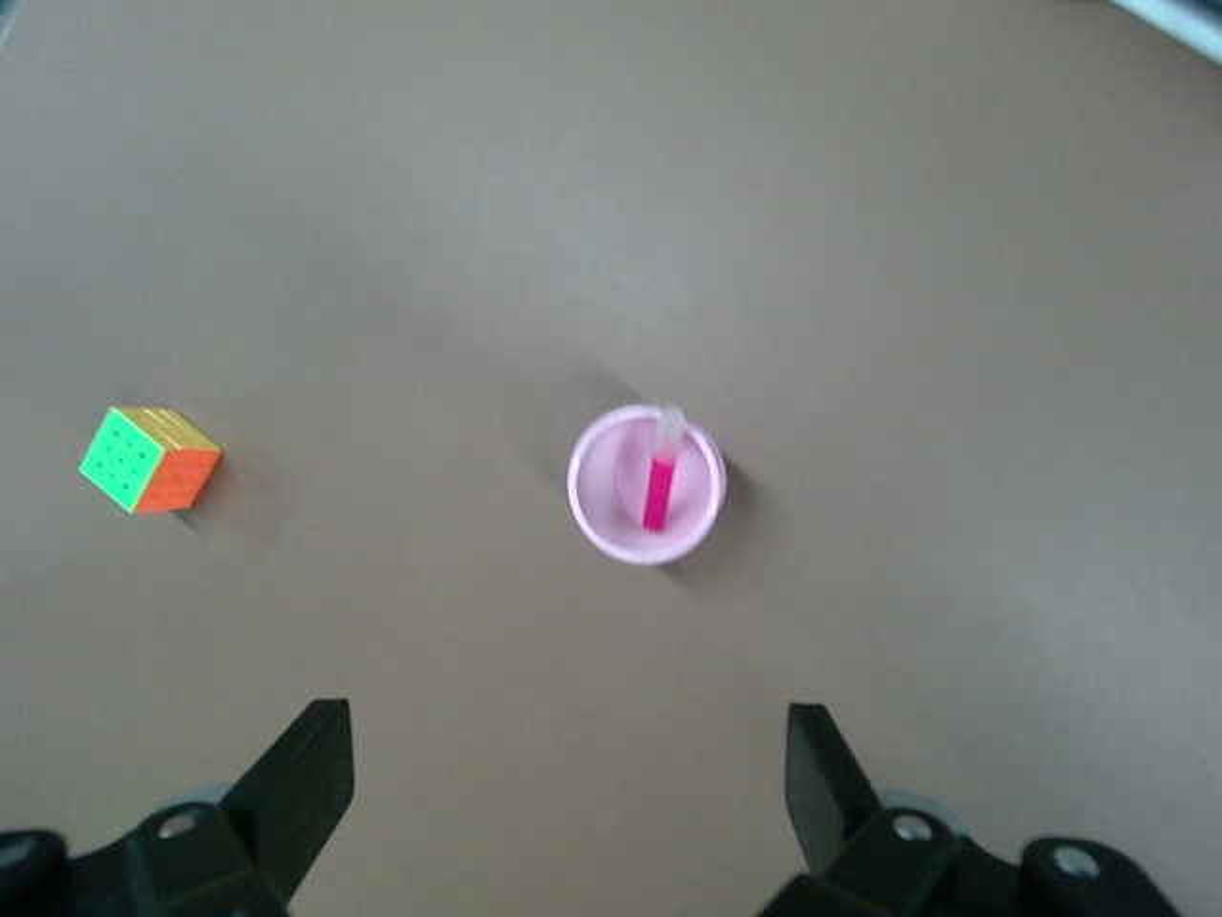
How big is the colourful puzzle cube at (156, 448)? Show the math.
True size ≈ 8.8 cm
Edge pixels: (120, 505), (179, 413)
Size in pixels = √((179 − 120)² + (505 − 413)²) = 109 px
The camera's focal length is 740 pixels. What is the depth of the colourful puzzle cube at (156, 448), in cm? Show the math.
Depth = focal length × true size ÷ size in pixels = 740 × 8.8 ÷ 109 = 59.7 cm
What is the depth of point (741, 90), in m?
0.508
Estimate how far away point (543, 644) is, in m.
0.552
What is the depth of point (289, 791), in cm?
12.2
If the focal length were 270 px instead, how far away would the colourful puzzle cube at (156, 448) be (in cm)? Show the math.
Depth = focal length × true size ÷ size in pixels = 270 × 8.8 ÷ 109 = 21.8 cm
